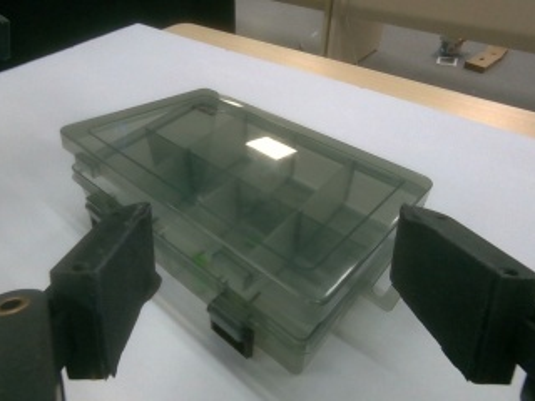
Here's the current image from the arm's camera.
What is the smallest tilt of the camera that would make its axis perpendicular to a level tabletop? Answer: 46 deg
